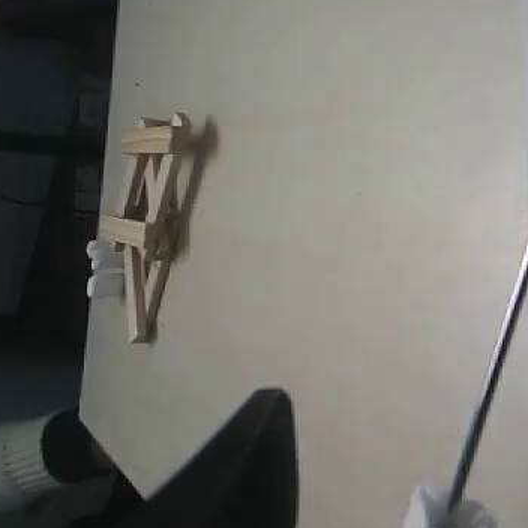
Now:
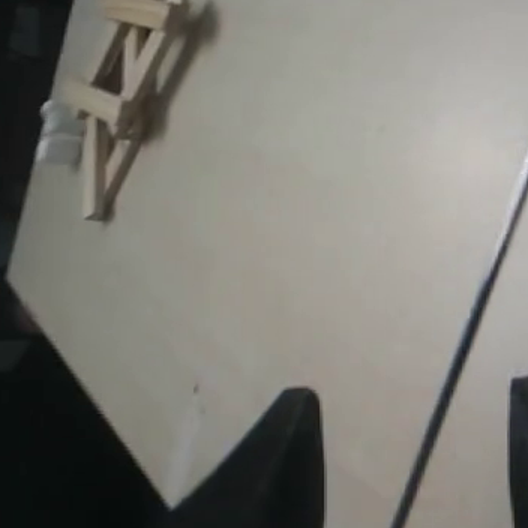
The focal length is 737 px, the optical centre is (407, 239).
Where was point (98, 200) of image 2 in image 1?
[140, 322]
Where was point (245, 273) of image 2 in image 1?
[269, 362]
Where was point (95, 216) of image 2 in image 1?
[140, 339]
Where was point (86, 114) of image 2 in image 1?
[122, 245]
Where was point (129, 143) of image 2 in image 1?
[161, 263]
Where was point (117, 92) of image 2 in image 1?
[143, 218]
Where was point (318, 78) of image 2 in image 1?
[305, 164]
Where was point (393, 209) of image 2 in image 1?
[383, 269]
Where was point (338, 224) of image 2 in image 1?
[339, 295]
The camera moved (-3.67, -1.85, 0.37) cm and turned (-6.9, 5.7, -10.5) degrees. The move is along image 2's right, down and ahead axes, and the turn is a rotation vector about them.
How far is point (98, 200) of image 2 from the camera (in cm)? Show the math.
In image 1: (140, 322)
Lens distortion: small
With the camera's turn undone = (140, 322) rotated by (6.9, -5.7, 10.5) degrees = (52, 176)
Disparity in x = 52 − 98 = -46 px
Pixels from centre = 52 − 407 = -355 px
Depth = (focal length × move right − pixels from centre × move ahead) / disparity = (737 × (-3.67) − (-355) × 0.37) / (-46) = (-2704.79 − (-131.35)) / (-46) = -2573.44 / (-46) = 55.9 cm
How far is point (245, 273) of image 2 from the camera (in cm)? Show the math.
In image 1: (269, 362)
Lens distortion: small
With the camera's turn undone = (269, 362) rotated by (6.9, -5.7, 10.5) degrees = (181, 240)
Disparity in x = 181 − 245 = -64 px
Pixels from centre = 181 − 407 = -226 px
Depth = (focal length × move right − pixels from centre × move ahead) / disparity = (737 × (-3.67) − (-226) × 0.37) / (-64) = (-2704.79 − (-83.62)) / (-64) = -2621.17 / (-64) = 41.0 cm
